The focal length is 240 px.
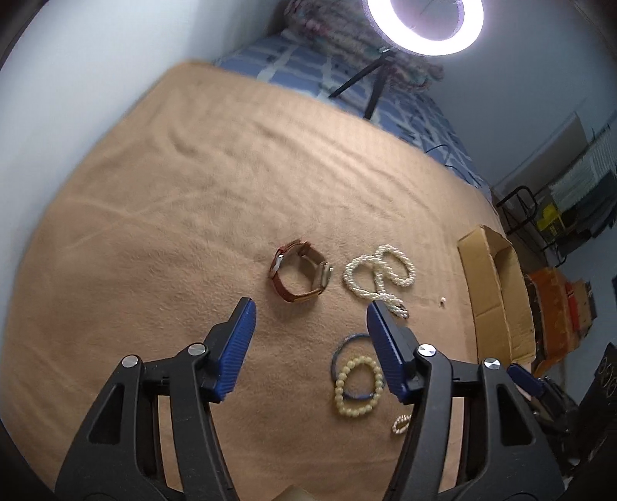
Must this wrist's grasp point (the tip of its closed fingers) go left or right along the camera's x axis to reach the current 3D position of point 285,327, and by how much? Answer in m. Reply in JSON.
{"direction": "left", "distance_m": 0.021}

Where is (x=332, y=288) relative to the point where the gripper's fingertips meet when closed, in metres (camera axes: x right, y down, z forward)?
(0.025, 0.012, 0.116)

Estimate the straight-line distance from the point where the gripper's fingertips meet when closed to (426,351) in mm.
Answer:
73

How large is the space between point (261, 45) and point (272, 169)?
68.7 centimetres

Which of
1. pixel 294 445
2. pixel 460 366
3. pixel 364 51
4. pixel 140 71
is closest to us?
pixel 460 366

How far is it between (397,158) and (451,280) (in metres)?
0.263

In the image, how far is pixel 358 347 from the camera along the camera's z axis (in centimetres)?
22.4

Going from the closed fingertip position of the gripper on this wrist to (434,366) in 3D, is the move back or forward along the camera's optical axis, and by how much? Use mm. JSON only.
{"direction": "back", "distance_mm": 68}

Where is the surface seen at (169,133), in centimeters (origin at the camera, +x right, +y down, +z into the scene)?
(-18.6, -14.8, 25.5)

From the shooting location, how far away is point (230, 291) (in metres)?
0.202

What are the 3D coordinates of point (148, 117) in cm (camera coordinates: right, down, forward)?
(-23.1, -18.2, 25.1)

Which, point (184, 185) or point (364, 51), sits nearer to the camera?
point (184, 185)

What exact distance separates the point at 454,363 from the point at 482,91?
189.9cm

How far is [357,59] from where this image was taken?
2.584 feet

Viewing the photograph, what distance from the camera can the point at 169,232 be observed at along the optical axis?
20.3cm

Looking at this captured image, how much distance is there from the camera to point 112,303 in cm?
15.0

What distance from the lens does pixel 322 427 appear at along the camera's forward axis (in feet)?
0.560

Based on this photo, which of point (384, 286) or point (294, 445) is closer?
point (294, 445)

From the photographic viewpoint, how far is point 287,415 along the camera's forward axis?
168 millimetres

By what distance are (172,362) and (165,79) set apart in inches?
17.77

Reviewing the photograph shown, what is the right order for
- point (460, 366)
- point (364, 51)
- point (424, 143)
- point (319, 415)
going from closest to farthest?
point (460, 366)
point (319, 415)
point (424, 143)
point (364, 51)

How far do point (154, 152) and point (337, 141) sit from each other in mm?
288

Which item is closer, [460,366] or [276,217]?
[460,366]

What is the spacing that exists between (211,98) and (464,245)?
20.06 inches

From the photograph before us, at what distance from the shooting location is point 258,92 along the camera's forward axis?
0.375 meters

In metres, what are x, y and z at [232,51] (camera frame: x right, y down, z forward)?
(-0.227, -0.574, 0.510)

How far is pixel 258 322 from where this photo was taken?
0.654ft
